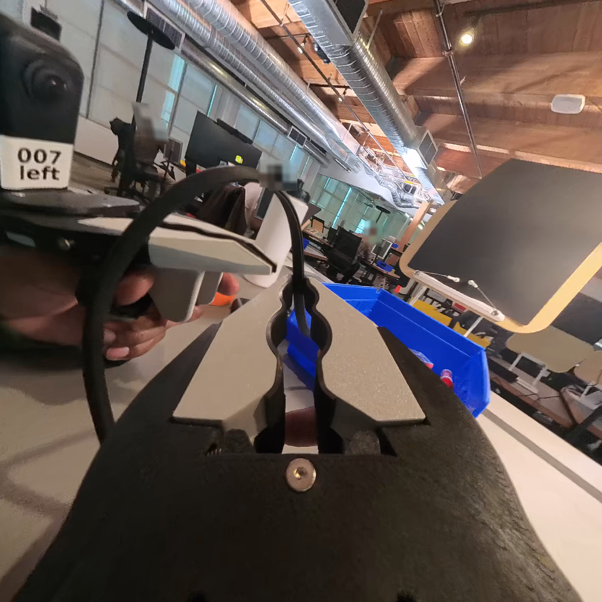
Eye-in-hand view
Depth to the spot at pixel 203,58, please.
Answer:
About 4.873 metres.
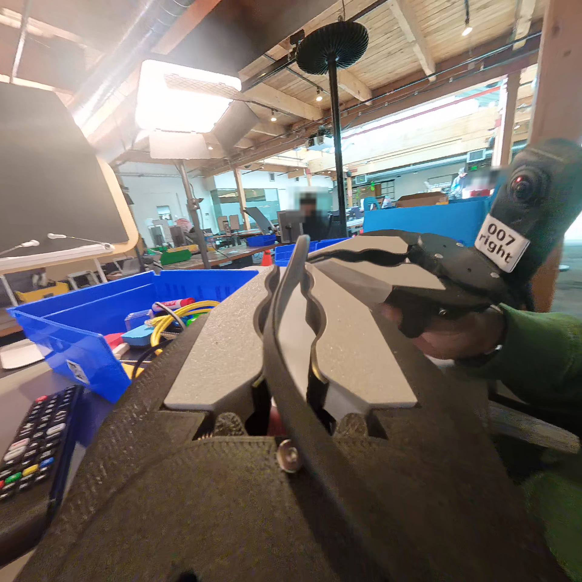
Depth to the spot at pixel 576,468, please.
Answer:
About 0.164 metres.
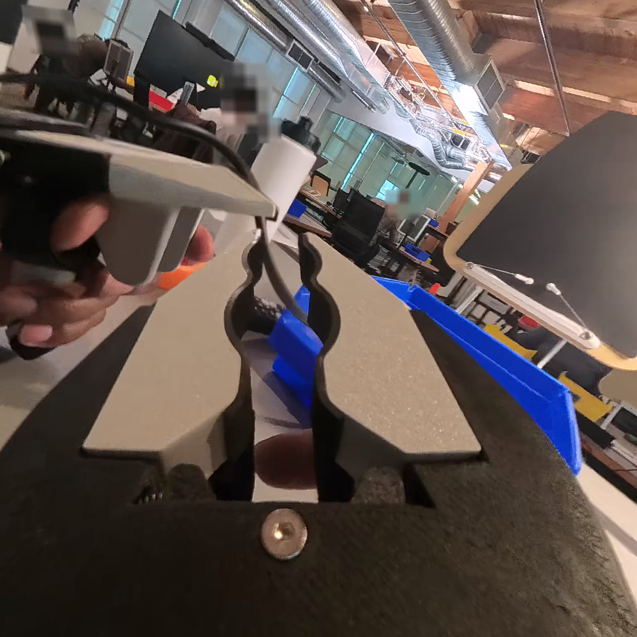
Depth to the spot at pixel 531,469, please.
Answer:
About 0.070 metres.
